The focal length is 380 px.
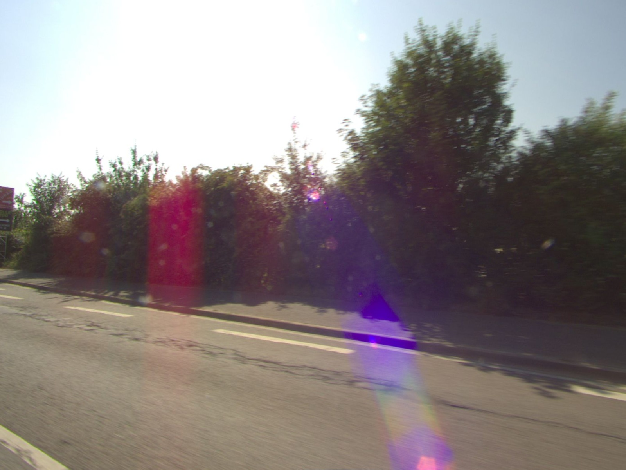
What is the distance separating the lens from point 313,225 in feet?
37.1

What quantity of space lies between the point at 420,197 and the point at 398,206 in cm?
54

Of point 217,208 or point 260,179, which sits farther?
point 260,179

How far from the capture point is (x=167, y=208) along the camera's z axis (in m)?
14.4

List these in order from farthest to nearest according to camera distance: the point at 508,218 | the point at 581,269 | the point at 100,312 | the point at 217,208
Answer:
1. the point at 217,208
2. the point at 100,312
3. the point at 508,218
4. the point at 581,269

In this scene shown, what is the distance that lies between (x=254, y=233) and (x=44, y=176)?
1890 cm

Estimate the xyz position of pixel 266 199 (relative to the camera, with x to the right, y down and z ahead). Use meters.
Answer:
(-1.53, -1.15, 12.90)

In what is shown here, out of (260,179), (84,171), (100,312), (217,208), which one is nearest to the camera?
(100,312)

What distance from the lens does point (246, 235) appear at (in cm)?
1312

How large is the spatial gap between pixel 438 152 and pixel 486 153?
6.82ft

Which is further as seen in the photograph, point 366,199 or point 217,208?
point 217,208

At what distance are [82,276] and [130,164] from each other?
213 inches

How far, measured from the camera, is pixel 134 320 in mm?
8662

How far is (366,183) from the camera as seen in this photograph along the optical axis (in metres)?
9.44

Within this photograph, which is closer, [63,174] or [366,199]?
[366,199]

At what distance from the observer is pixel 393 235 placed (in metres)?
9.58

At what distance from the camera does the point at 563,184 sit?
269 inches

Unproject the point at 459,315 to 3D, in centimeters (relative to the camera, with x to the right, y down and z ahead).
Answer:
(310, 165, 793)

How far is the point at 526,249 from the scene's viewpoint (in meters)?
7.59

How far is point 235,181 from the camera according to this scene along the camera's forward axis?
13.6 metres

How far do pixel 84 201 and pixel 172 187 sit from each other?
288 inches

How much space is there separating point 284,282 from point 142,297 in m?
4.46

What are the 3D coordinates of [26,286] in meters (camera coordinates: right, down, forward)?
(-10.84, 1.89, 15.31)
